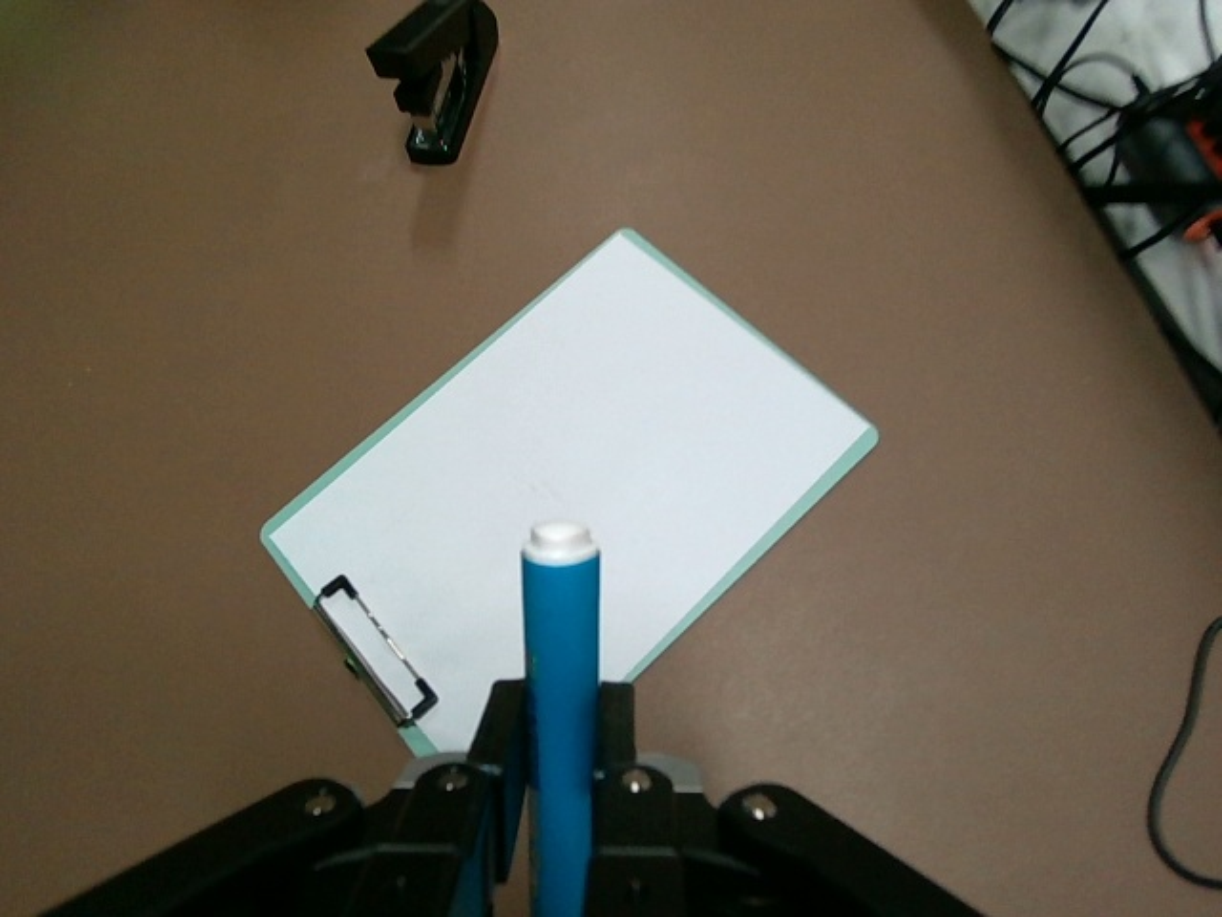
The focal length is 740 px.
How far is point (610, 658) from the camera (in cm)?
39.7
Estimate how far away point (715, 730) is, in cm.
37.8
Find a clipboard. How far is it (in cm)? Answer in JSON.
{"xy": [571, 490], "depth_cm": 43.5}
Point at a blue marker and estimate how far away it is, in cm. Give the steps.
Location: (560, 726)
Opposite edges: (529, 720), (596, 720)
Size in pixels = 596 − 529 = 67 px
True size ≈ 1.3 cm
Distance = focal length × true size / size in pixels = 740 × 1.3 / 67 = 14.4 cm
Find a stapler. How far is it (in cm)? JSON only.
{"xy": [440, 79], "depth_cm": 52.2}
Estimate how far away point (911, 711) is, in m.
0.37
